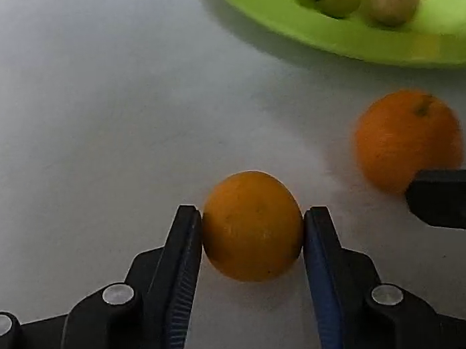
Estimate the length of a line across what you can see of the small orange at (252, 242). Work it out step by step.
True span ≈ 3.3 cm
Edges: (252, 171), (252, 281)
Apparent span = 281 − 171 = 110 px
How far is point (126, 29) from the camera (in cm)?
23.1
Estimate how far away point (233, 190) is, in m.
0.119
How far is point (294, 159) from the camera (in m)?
0.164
